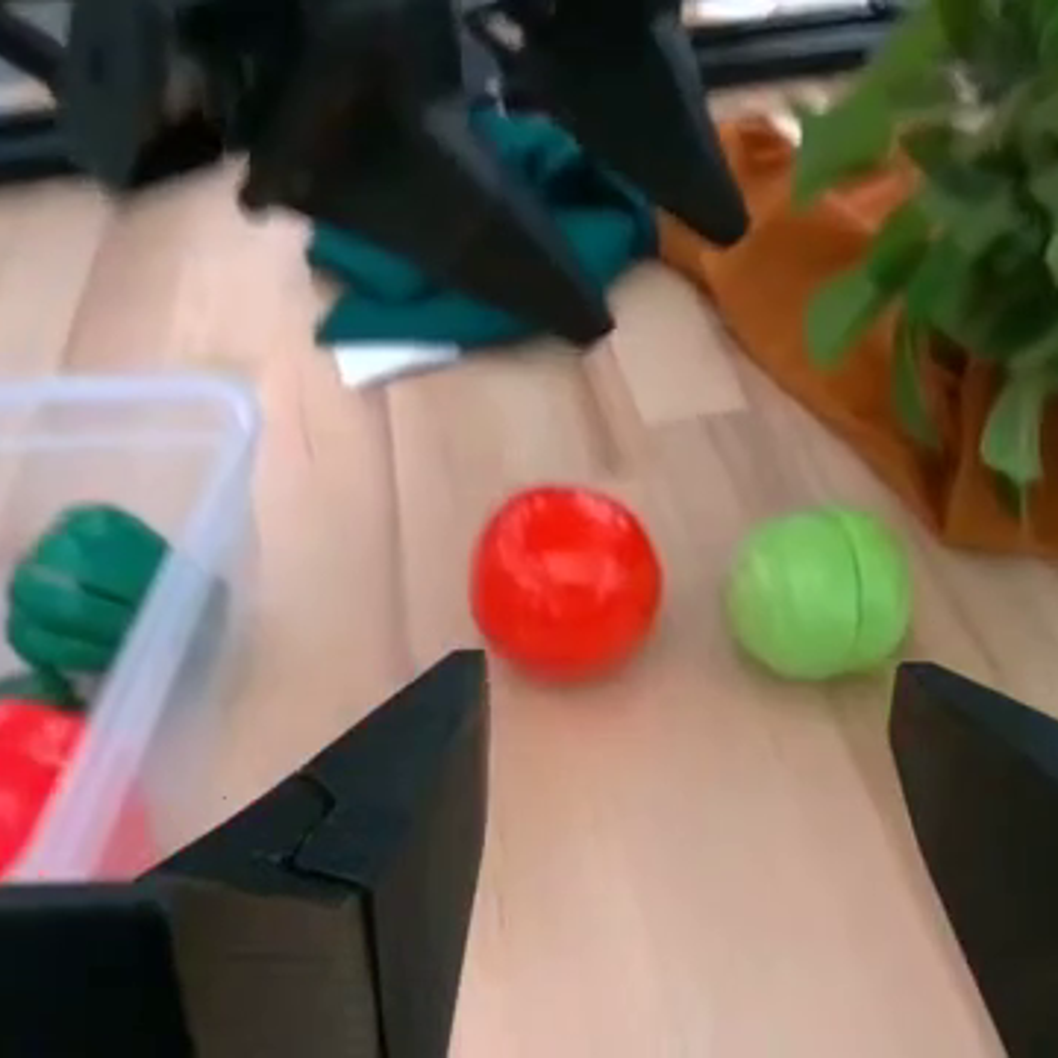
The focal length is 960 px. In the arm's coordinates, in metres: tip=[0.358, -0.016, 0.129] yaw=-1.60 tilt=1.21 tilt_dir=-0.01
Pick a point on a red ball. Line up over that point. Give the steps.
Red ball: at (565, 580)
Where the gripper would land: below the image
Error right in the image ≈ -0.024 m
Error up in the image ≈ 0.111 m
Image right, in the arm's axes = (cos(yaw), sin(yaw)) = (cos(-1.60), sin(-1.60)) = (-0.029, -1.000)
Image up, in the arm's axes = (-sin(yaw), cos(yaw)) = (1.000, -0.029)
Move = error right · image right + error up · image up = -0.024 · (-0.029, -1.000) + 0.111 · (1.000, -0.029) = (0.112, 0.021) m
New position = tip + move = (0.358, -0.016) + (0.112, 0.021) = (0.470, 0.005) m
Length of the move = √(0.112² + 0.021²) = 0.114 m
Lined up already (within 0.02 m)? 0.114 ≥ 0.02, so no
